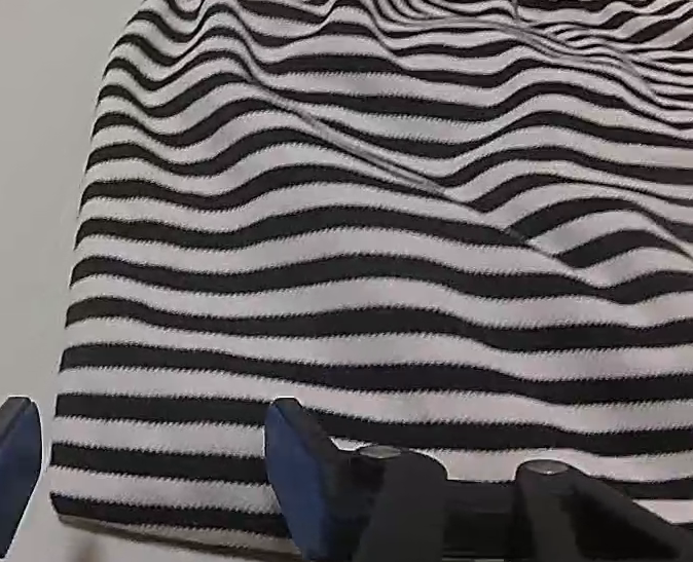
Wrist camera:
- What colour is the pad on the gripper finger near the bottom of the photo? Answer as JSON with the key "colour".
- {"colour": "blue"}
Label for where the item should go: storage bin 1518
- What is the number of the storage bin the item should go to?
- 1518
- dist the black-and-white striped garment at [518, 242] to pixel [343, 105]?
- approx. 91 millimeters
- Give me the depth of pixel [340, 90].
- approx. 282 millimeters
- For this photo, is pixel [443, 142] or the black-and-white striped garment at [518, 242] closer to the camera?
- the black-and-white striped garment at [518, 242]
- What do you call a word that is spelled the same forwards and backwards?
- A palindrome
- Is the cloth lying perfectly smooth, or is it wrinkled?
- The cloth is wrinkled, with creases towards the top.
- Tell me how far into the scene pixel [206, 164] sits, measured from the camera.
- approx. 254 millimeters
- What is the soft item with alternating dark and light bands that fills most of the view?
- A striped piece of fabric
